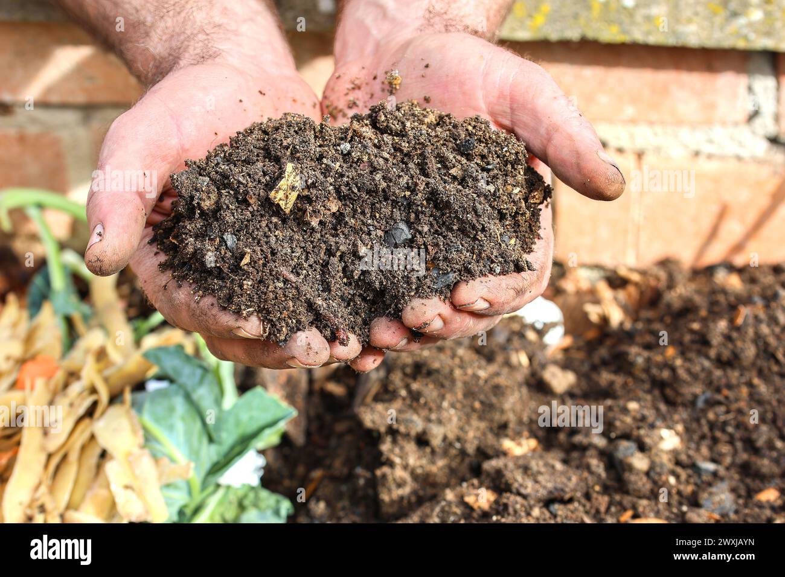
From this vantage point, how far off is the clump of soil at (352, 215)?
17.4 inches
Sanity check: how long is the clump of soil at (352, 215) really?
6.3 inches
